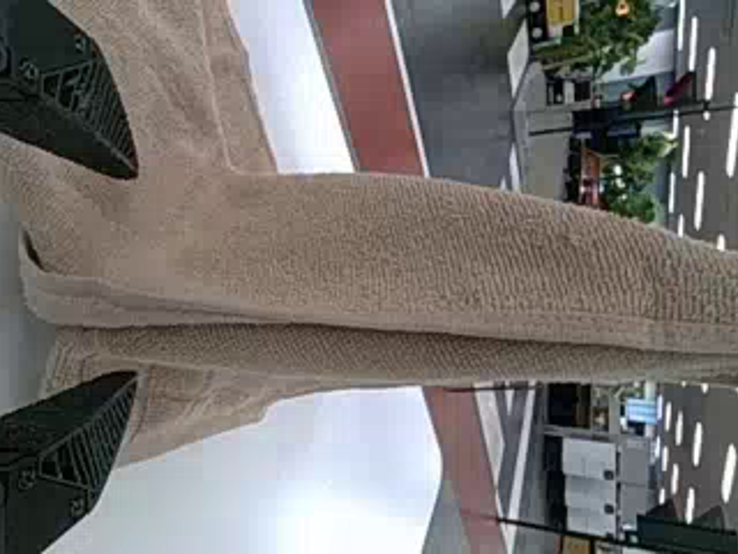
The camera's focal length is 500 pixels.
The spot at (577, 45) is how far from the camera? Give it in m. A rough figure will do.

~7.85 meters.

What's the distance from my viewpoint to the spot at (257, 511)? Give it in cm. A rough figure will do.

~36 centimeters.

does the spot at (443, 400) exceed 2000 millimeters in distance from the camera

Yep.

